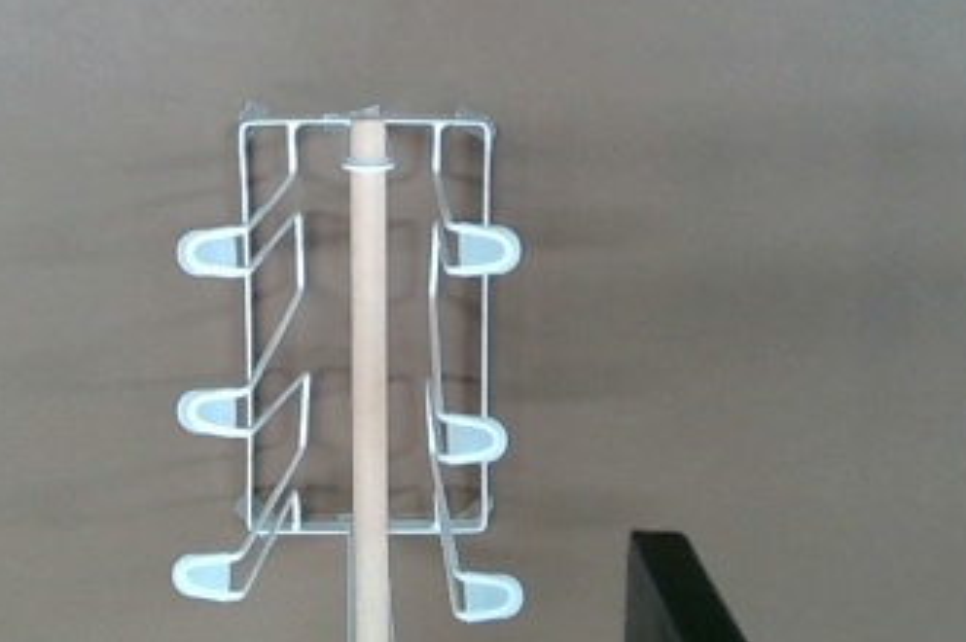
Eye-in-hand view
Prompt: I want to know the distance between the gripper fingertips and the wooden rod near (372, 608). I need it in mm. Answer in JSON.
Response: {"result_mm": 310}

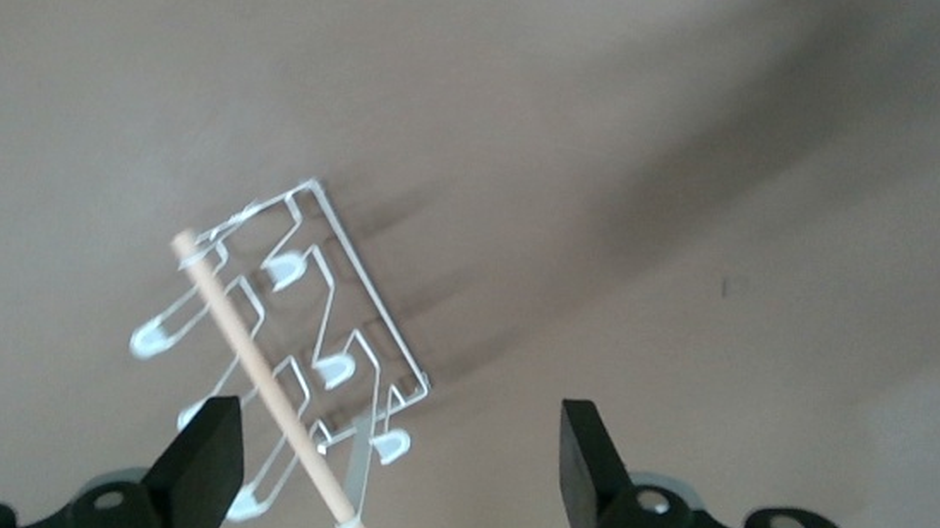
Prompt: I want to know the distance between the gripper fingertips and the wooden rod near (227, 319). I need it in mm. Answer in JSON.
Response: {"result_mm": 304}

